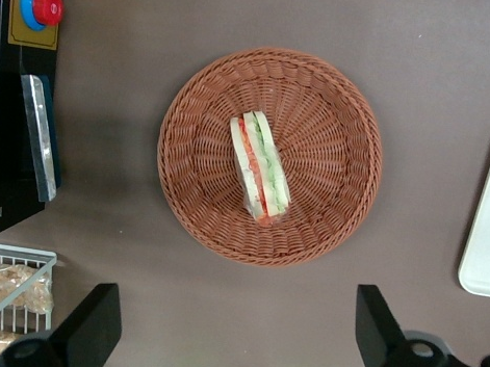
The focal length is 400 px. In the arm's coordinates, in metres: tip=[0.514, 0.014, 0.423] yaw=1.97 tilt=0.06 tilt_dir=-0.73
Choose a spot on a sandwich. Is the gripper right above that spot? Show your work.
Sandwich: pixel (259, 165)
Going straight down, the gripper lands at: (275, 149)
Gap right in the image ≈ -0.019 m
Gap up in the image ≈ -0.018 m
Image right, in the arm's axes = (cos(yaw), sin(yaw)) = (cos(1.97), sin(1.97)) = (-0.389, 0.921)
Image up, in the arm's axes = (-sin(yaw), cos(yaw)) = (-0.921, -0.389)
Move = gap right * image right + gap up * image up = -0.019 * (-0.389, 0.921) + (-0.018) * (-0.921, -0.389) = (0.024, -0.010) m
Target = tip + move = (0.514, 0.014) + (0.024, -0.010) = (0.538, 0.004) m
Distance to move = sqrt(0.024^2 + (-0.010)^2) = 0.026 m
Lined up (within 0.02 m)? 0.026 >= 0.02, so no
